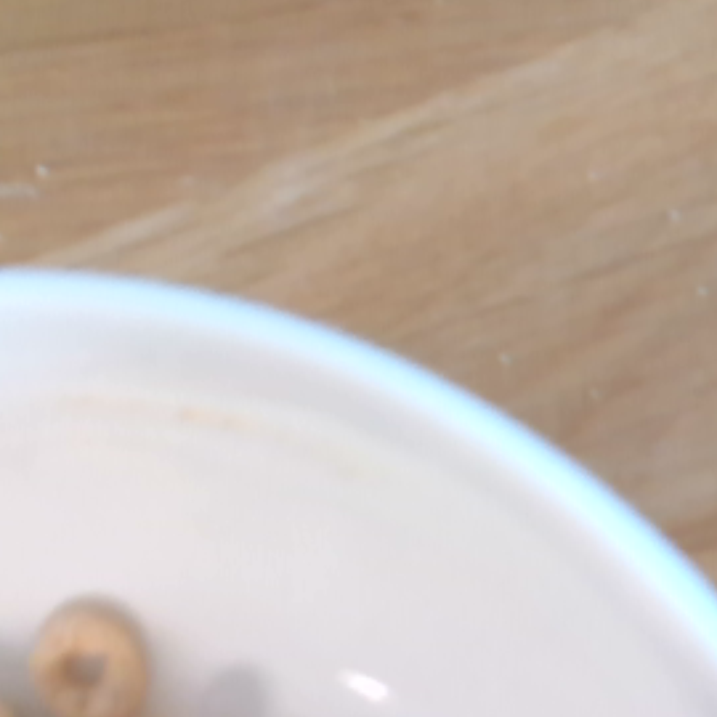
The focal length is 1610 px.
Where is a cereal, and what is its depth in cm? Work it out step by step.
Position in the image: (88, 662)
Edge pixels: (34, 682), (142, 646)
Size in pixels = √((142 - 34)² + (682 - 646)²) = 114 px
True size ≈ 1.2 cm
Distance from the camera = focal length · true size / size in pixels = 1610 · 1.2 / 114 = 16.9 cm
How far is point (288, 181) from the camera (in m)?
0.176
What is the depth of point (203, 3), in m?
0.179
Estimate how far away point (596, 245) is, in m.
0.169
